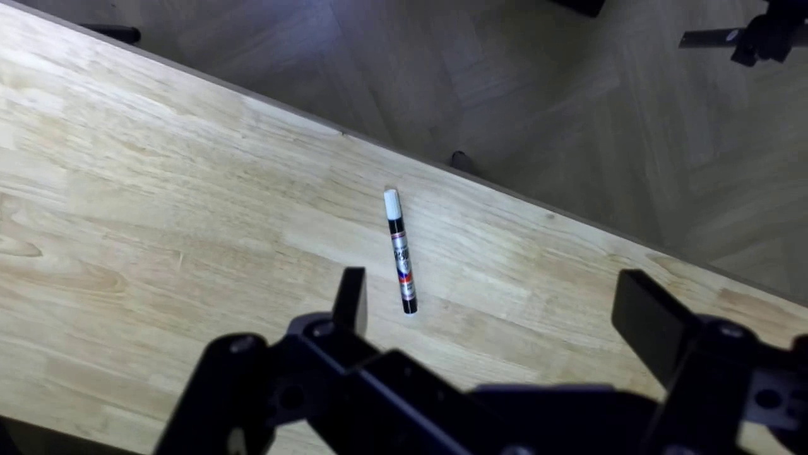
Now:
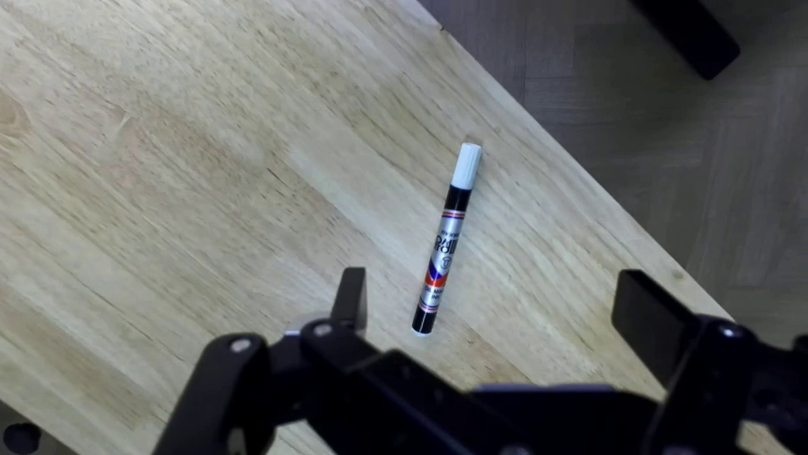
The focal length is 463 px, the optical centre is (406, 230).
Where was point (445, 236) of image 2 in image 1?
[398, 250]
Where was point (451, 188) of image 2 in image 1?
[389, 221]
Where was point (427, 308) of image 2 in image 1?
[407, 297]
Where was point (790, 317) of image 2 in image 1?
[751, 177]
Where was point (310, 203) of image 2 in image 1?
[310, 261]
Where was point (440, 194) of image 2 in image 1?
[385, 225]
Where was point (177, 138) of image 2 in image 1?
[216, 255]
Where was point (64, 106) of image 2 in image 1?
[142, 262]
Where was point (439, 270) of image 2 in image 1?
[404, 271]
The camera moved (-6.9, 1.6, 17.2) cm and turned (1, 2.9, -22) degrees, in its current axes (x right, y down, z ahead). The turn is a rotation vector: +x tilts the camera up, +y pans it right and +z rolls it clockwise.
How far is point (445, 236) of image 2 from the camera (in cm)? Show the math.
Match in image 1: (398, 250)
Lens distortion: small
With the camera's turn undone = (398, 250) rotated by (-1, -2.9, 22) degrees = (367, 249)
Disparity in x = 367 − 445 = -78 px
Pixels from centre = 367 − 406 = -39 px
Depth = (focal length × move right − pixels from centre × move ahead) ÷ disparity = (463 × (-6.9) − (-39) × 17.2) ÷ (-78) = (-3194.7 − (-670.8)) ÷ (-78) = -2523.9 ÷ (-78) = 32.4 cm
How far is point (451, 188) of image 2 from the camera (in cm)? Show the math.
Match in image 1: (389, 221)
Lens distortion: small
With the camera's turn undone = (389, 221) rotated by (-1, -2.9, 22) degrees = (369, 219)
Disparity in x = 369 − 451 = -82 px
Pixels from centre = 369 − 406 = -37 px
Depth = (focal length × move right − pixels from centre × move ahead) ÷ disparity = (463 × (-6.9) − (-37) × 17.2) ÷ (-82) = (-3194.7 − (-636.4)) ÷ (-82) = -2558.3 ÷ (-82) = 31.2 cm
